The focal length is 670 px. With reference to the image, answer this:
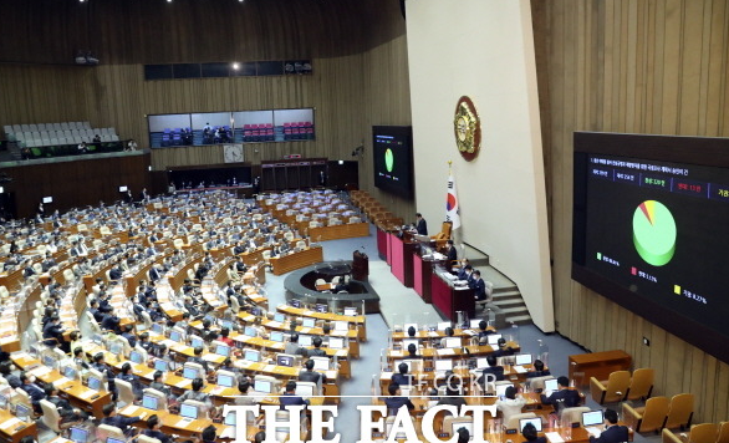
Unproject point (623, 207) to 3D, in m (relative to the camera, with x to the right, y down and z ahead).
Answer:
(4.78, -0.26, 12.35)

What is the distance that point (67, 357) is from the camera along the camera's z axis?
515 inches

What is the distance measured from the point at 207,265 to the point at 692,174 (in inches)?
572

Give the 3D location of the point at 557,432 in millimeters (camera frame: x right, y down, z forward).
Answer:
(2925, 3189, 10111)

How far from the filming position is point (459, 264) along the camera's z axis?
1792cm

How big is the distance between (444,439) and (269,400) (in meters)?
3.18

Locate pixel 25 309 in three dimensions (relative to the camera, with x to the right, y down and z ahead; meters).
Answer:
(-8.64, 2.23, 16.95)

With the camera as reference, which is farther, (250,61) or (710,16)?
(250,61)

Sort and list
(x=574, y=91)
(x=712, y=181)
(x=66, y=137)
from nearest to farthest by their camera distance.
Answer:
(x=712, y=181) → (x=574, y=91) → (x=66, y=137)

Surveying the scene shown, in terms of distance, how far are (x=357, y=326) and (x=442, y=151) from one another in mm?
8242

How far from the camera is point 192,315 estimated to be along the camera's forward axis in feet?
53.1

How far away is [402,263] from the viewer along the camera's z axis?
65.4ft

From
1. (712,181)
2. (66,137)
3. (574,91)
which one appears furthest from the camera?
(66,137)

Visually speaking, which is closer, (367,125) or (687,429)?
(687,429)

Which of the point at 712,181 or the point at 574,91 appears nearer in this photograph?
the point at 712,181

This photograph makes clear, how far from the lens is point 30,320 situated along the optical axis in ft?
56.9

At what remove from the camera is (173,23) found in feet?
123

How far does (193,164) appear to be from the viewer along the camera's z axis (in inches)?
1530

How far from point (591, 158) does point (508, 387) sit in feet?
17.0

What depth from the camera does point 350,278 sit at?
66.1ft

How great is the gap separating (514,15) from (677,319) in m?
8.09

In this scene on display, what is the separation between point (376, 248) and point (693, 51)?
16.4m

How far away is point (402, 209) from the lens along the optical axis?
29.1 meters
